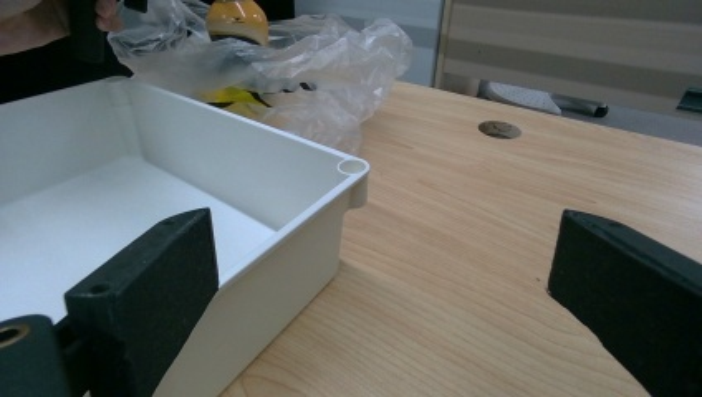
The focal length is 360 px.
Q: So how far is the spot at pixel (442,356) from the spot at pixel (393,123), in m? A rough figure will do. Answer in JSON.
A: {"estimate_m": 0.31}
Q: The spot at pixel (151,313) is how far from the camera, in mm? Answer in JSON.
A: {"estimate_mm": 65}
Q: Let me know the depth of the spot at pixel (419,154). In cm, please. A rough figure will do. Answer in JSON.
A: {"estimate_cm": 38}
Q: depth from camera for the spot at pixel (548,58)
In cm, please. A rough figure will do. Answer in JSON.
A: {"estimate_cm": 125}
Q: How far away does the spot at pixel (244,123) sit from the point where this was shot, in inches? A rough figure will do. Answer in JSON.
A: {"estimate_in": 10}
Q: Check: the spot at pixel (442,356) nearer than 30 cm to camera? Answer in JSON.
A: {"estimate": true}
